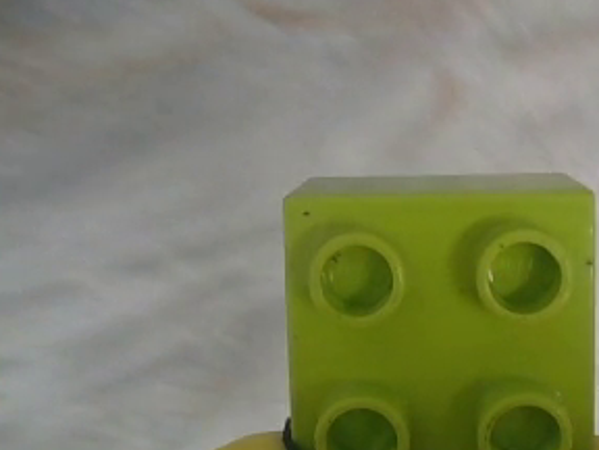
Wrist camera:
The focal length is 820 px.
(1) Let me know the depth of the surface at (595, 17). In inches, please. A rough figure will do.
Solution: roughly 7 inches
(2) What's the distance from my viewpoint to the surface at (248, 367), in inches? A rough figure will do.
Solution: roughly 7 inches
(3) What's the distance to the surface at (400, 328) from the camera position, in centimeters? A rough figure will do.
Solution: roughly 8 centimeters
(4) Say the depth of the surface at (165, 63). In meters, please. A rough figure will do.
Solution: roughly 0.19 meters
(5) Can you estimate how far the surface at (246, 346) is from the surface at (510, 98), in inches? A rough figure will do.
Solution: roughly 3 inches
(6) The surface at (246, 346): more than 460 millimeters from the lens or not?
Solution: no
